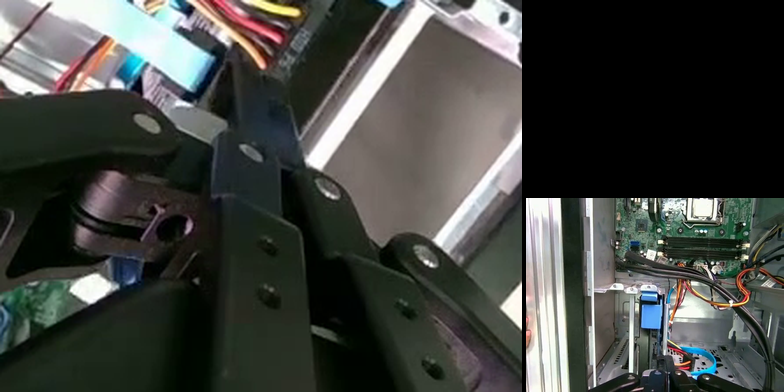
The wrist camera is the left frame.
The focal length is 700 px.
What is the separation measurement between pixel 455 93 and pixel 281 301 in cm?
19.1

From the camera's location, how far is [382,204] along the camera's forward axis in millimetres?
273

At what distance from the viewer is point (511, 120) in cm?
21.6

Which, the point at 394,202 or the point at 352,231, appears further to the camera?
the point at 394,202

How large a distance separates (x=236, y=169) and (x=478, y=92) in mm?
149

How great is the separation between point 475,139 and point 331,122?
0.067 meters

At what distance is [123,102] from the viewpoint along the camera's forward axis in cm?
11.6

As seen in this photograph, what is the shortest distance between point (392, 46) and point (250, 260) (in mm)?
113

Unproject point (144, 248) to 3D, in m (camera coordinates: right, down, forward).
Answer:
(-0.019, 0.009, 0.115)

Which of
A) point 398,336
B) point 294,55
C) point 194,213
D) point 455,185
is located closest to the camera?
point 398,336

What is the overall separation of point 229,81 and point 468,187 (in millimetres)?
110

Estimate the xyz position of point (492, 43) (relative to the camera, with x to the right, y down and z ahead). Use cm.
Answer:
(6.4, -4.3, 19.6)

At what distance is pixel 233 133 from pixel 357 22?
67mm

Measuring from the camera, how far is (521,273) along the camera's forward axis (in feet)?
0.663

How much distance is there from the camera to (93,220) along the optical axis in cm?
10.9

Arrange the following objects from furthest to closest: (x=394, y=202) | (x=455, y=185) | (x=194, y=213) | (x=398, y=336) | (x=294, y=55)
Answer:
(x=394, y=202) > (x=455, y=185) > (x=294, y=55) > (x=194, y=213) > (x=398, y=336)

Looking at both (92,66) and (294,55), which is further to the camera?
(92,66)

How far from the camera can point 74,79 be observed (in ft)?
0.839

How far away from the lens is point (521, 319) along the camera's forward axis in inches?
18.15

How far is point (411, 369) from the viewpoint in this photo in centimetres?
8.5

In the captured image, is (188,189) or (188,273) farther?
(188,189)

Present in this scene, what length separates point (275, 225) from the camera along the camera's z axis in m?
0.100

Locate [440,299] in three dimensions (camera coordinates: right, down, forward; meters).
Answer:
(0.028, 0.016, 0.115)
